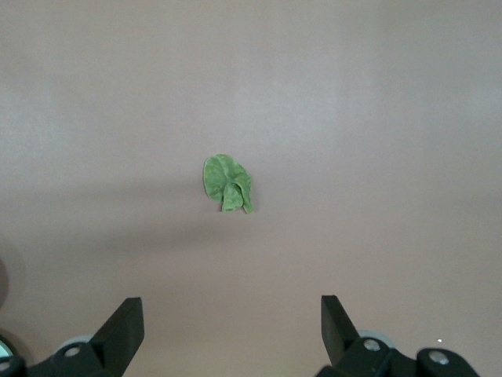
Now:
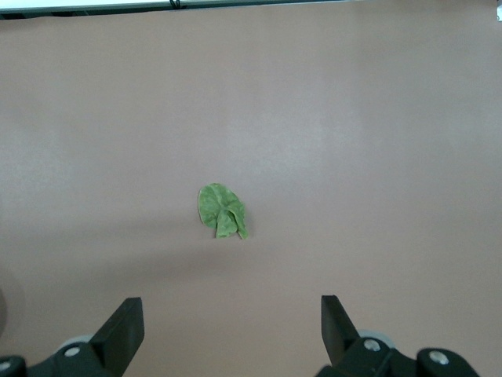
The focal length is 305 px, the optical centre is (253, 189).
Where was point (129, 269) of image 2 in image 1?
[131, 241]
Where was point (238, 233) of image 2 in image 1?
[243, 207]
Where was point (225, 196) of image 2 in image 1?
[232, 168]
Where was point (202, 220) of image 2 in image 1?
[207, 192]
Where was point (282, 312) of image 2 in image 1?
[287, 287]
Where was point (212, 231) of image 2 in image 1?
[217, 204]
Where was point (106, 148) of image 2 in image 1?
[105, 113]
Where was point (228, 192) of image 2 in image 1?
[235, 163]
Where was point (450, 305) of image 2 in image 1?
[455, 284]
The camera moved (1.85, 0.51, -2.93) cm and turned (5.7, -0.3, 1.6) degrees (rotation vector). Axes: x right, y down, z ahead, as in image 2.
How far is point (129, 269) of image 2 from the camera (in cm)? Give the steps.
In image 1: (131, 241)
Lens distortion: small
Without the rotation = (131, 241) rotated by (-5.7, 0.3, -1.6) degrees = (132, 276)
Shift in y = 276 − 269 = 7 px, too small to triangulate
Estimated depth ≈ 62.6 cm
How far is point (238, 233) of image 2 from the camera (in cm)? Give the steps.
In image 1: (243, 207)
Lens distortion: small
Without the rotation = (243, 207) rotated by (-5.7, 0.3, -1.6) degrees = (245, 238)
Shift in x = 245 − 238 = 7 px, too small to triangulate
Estimated depth ≈ 63.0 cm
